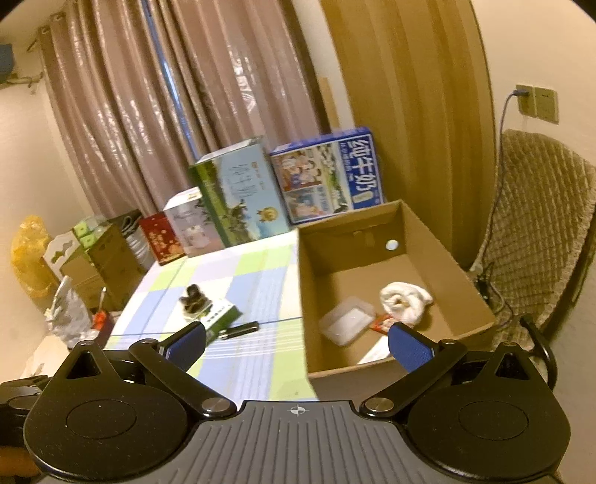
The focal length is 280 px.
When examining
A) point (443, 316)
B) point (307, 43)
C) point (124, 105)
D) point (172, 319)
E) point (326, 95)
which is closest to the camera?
point (443, 316)

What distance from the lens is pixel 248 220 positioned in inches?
30.22

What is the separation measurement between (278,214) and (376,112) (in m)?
0.41

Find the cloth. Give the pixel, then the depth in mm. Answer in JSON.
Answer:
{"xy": [403, 298], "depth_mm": 412}

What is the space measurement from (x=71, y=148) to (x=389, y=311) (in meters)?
2.24

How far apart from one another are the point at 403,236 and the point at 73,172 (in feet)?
7.33

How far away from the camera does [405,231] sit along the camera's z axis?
52.5 centimetres

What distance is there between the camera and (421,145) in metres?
0.74

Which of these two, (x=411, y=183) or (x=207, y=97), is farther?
(x=207, y=97)

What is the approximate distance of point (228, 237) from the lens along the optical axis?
796 millimetres

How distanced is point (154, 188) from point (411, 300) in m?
1.72

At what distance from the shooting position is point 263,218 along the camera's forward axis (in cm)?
76.5

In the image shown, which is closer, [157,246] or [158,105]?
[157,246]

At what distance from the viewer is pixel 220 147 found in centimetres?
152.8

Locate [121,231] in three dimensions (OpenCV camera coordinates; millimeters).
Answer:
(-1068, -159, 1449)

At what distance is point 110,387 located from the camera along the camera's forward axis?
53 mm

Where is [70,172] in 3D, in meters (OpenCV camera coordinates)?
(-1.727, -0.648, 1.529)

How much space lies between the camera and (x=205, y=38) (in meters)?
1.16

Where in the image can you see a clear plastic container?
[346, 321]
